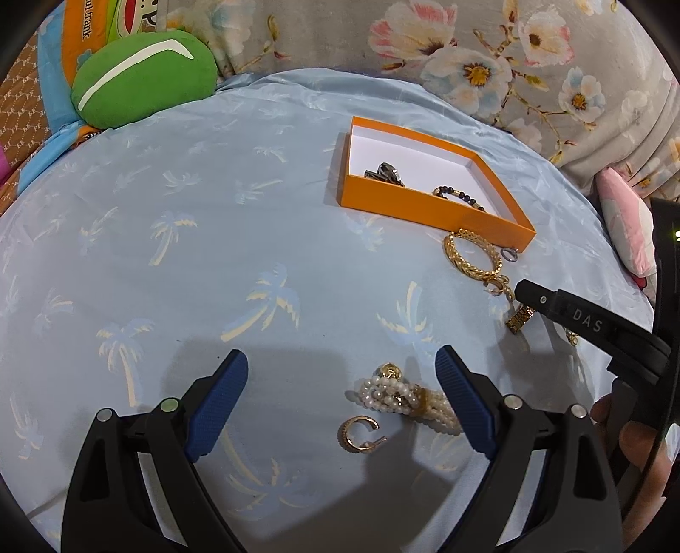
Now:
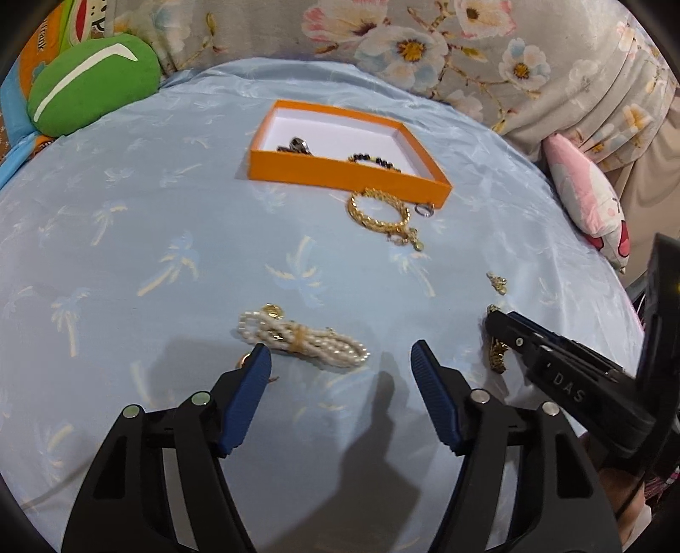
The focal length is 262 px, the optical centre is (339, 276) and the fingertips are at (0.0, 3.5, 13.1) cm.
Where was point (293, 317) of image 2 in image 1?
[414, 379]
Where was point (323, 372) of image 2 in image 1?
[439, 434]
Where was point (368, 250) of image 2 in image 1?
[470, 300]
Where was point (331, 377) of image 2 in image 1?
[447, 438]
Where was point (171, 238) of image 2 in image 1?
[259, 270]
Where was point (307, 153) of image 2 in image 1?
[398, 182]
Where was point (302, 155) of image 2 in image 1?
[395, 185]
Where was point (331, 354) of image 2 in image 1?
[449, 416]
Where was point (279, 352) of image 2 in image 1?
[399, 416]
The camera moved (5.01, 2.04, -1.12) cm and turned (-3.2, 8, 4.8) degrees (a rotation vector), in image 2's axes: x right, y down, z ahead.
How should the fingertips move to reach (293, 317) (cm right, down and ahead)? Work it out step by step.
Match in image 1: (414, 379)
Lens distortion: too large to triangulate
Depth by eye ~ 14.7 cm
Right of the camera = (x - centre x) * depth / focal length = (293 - 339) * 14.7 / 262 = -2.6 cm
Down from the camera = (y - centre y) * depth / focal length = (317 - 276) * 14.7 / 262 = 2.3 cm
From the fingertips = (right, down, depth) - fingertips = (-2.6, 2.3, 14.7) - (0.0, 3.5, 13.1) = (-2.6, -1.2, 1.6) cm
Is that point where the fingertips would close? no
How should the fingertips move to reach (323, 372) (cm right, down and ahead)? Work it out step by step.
Match in image 1: (439, 434)
Lens distortion: too large to triangulate
Depth by eye ~ 13.0 cm
Right of the camera ~ -0.9 cm
Down from the camera ~ 5.0 cm
From the fingertips = (right, down, depth) - fingertips = (-0.9, 5.0, 13.0) - (0.0, 3.5, 13.1) = (-0.9, 1.5, -0.1) cm
Is that point where the fingertips would close? maybe
